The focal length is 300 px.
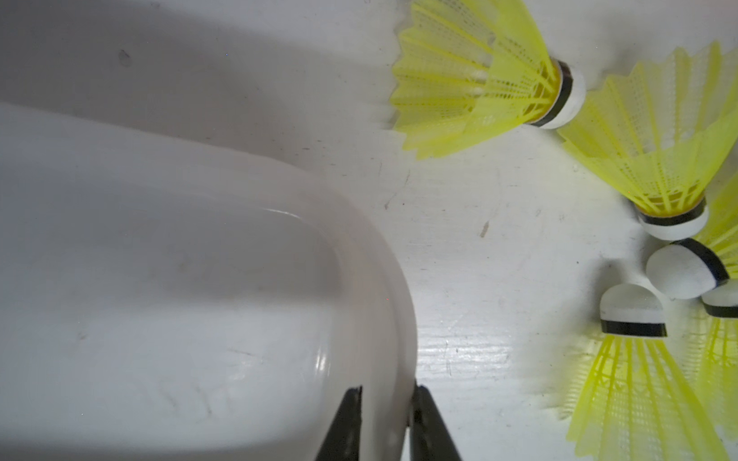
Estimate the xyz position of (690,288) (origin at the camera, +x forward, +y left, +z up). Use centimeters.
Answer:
(14.0, -16.0, -2.7)

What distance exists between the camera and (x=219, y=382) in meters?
0.14

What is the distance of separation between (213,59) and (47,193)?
80mm

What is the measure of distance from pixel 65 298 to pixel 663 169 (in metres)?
0.26

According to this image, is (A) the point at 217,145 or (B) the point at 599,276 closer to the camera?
(A) the point at 217,145

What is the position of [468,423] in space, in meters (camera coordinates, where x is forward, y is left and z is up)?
(0.159, -0.054, -0.097)

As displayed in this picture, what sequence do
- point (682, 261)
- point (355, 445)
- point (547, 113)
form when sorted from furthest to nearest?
point (682, 261) > point (547, 113) > point (355, 445)

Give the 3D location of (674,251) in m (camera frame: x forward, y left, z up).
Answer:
(0.143, -0.155, -0.010)

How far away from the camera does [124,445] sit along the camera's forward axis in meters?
0.14

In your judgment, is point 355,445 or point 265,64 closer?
point 355,445

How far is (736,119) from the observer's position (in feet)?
0.40

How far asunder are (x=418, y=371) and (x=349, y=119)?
11.9 cm

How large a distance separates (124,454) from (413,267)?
0.15m

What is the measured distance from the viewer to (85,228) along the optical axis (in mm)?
127

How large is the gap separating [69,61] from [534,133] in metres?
0.20

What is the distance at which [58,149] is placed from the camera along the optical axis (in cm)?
12.1

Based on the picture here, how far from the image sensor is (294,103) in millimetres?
130

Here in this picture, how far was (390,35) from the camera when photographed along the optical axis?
13.0cm

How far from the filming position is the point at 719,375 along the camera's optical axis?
157 mm

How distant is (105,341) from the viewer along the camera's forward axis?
0.434 ft

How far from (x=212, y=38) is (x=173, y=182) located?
5.6 centimetres

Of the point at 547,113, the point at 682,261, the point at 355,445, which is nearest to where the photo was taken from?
the point at 355,445

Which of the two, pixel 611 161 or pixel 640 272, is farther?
pixel 640 272
